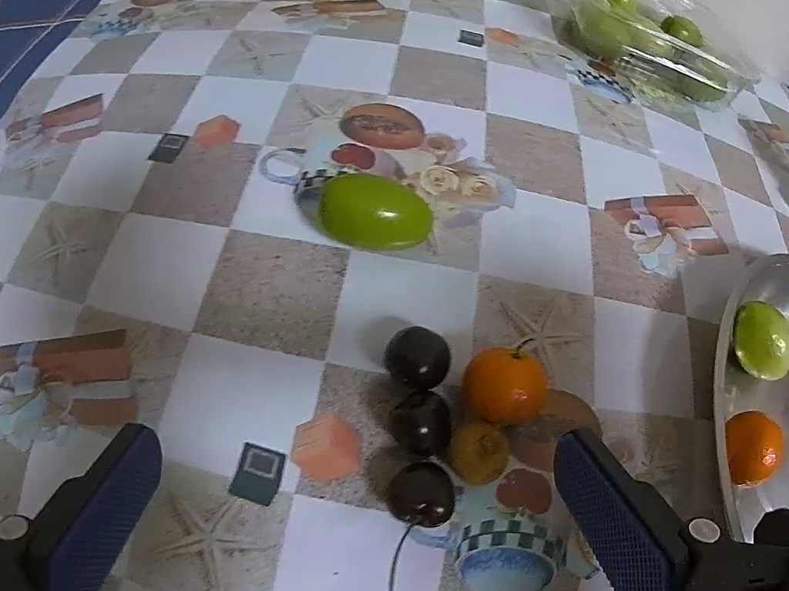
Suppose the orange near <745, 450> gets towed away from the green fruit near <364, 210>. Which side of the orange near <745, 450> is at the back, left or right?
Left
In standard image pixel coordinates, would the check x(the orange near <745, 450>) > x(the green fruit near <364, 210>) pass?
Yes
